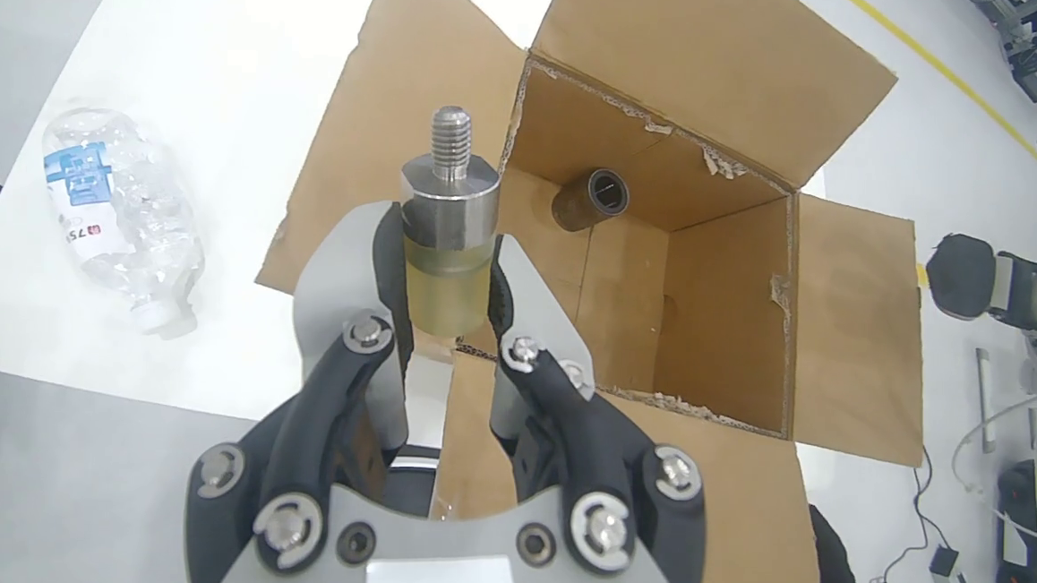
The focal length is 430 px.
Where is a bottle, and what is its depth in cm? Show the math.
Location: (122, 218)
Edge pixels: (88, 107), (167, 339)
Size in pixels = √((167 − 88)² + (339 − 107)²) = 245 px
Real size ≈ 19.3 cm
Distance from the camera = focal length × real size ÷ size in pixels = 430 × 19.3 ÷ 245 = 33.9 cm
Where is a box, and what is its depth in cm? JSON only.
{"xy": [719, 317], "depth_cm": 43.2}
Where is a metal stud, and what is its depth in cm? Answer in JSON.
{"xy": [450, 200], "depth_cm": 11.4}
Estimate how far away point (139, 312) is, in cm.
30.8
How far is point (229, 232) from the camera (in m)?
0.382
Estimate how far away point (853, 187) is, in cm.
179.3
